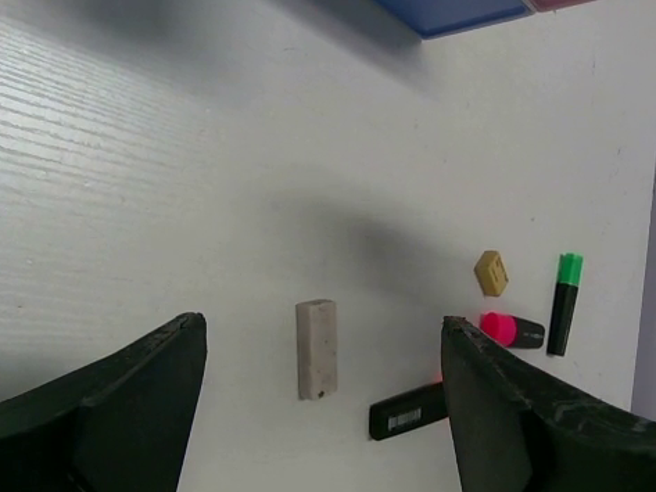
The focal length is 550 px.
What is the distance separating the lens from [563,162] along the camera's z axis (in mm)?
547

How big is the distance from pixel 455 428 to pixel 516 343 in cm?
36.7

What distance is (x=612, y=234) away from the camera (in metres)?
0.663

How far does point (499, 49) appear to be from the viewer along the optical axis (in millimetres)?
446

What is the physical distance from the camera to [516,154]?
0.475 meters

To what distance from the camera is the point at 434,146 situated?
387 mm

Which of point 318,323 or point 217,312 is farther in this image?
point 318,323

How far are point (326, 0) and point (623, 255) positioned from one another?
57.0 centimetres

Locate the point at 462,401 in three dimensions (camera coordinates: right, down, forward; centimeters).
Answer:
(3.0, 3.5, 12.0)

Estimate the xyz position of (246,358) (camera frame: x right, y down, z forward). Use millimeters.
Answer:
(-42, 58, 278)

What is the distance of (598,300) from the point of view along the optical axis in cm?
64.2

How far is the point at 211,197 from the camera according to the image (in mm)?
261

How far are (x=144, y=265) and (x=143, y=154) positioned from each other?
48mm

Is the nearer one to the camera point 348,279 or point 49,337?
point 49,337

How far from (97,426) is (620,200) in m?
0.728

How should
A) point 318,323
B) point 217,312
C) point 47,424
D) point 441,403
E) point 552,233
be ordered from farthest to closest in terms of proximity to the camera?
point 552,233 > point 441,403 > point 318,323 > point 217,312 > point 47,424

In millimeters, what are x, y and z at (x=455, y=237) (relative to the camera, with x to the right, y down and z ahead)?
(97, -6, 412)

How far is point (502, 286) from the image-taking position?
17.54 inches

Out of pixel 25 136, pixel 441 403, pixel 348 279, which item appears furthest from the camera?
pixel 441 403

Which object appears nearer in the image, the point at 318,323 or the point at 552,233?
the point at 318,323

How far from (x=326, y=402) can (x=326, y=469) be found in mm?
42

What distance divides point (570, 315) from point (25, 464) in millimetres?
562

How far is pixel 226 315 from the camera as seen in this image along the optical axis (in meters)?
0.269
